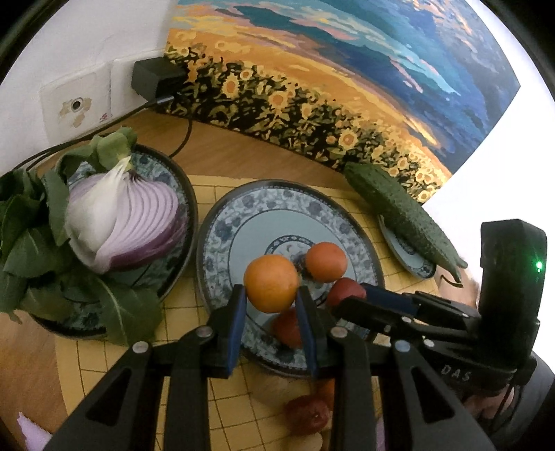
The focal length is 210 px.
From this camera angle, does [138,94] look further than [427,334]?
Yes

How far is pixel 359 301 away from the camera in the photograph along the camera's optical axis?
0.129 m

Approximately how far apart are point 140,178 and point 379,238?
269 mm

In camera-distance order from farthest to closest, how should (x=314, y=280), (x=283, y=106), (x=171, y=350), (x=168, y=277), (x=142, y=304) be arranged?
(x=283, y=106) → (x=314, y=280) → (x=168, y=277) → (x=142, y=304) → (x=171, y=350)

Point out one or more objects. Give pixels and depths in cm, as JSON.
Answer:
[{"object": "wrinkled red fruit", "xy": [307, 415], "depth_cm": 9.0}]

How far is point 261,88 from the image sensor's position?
21.5 cm

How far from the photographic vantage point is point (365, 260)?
0.663 feet

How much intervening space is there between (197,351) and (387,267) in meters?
0.237

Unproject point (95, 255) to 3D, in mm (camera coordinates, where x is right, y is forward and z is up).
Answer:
(-92, 84, -10)

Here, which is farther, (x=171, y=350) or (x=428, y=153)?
(x=428, y=153)

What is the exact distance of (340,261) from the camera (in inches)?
6.33

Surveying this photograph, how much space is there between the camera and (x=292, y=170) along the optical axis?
26.3 centimetres

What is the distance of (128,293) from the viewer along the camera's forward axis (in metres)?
0.095

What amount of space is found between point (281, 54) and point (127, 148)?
0.633ft

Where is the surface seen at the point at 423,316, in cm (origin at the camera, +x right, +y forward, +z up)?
(13.2, 13.7, -6.8)

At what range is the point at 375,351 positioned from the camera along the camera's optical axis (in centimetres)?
6.8

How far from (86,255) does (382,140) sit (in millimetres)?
347

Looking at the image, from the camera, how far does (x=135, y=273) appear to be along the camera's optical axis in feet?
0.373
